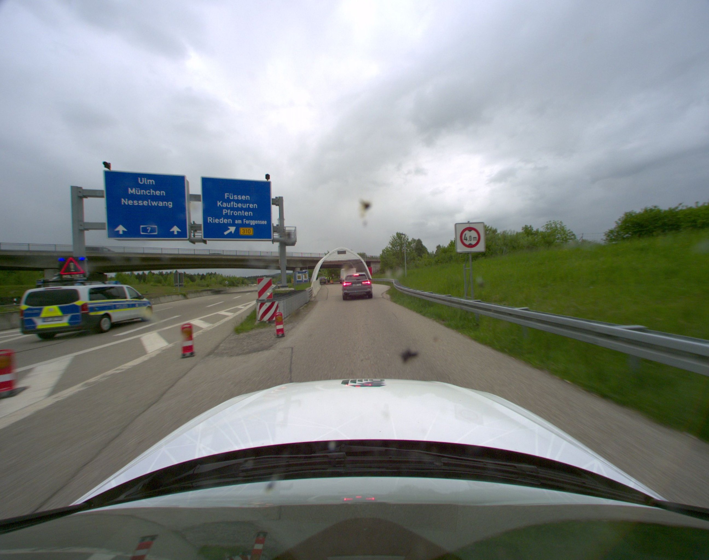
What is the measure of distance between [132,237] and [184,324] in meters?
13.4

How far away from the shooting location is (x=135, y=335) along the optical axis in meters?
9.28

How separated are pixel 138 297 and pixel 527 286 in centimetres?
1684

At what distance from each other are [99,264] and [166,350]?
52924 millimetres

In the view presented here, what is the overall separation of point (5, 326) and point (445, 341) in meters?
21.5

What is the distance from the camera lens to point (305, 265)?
2632 inches

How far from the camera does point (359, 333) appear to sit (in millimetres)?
7233

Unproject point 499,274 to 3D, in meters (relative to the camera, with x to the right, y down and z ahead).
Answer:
(6.54, -0.17, 12.41)

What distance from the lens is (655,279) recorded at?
6.45 meters

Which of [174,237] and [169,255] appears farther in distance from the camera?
[169,255]

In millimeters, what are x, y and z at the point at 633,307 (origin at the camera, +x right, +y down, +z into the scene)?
(5393, 559, 5221)

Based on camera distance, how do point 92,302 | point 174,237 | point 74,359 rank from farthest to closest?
point 174,237 > point 92,302 > point 74,359

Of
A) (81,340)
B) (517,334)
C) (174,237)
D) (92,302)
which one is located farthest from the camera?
(174,237)

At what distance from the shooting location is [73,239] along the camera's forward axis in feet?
65.3

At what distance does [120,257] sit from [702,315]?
196 ft

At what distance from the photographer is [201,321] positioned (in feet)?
39.1

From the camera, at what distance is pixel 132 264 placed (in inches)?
1814

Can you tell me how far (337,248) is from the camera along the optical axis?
160 feet

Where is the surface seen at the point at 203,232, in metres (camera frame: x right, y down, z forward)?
(-12.47, -3.61, 21.19)

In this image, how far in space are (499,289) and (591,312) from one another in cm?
379

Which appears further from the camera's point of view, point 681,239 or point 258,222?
point 258,222

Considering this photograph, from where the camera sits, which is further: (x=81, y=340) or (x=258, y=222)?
(x=258, y=222)

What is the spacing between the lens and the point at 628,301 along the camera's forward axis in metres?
5.67
